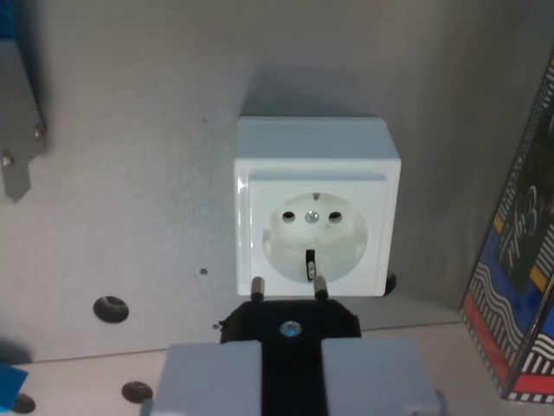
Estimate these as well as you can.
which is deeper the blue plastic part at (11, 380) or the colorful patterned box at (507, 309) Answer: The blue plastic part
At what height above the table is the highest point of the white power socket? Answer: 50 mm
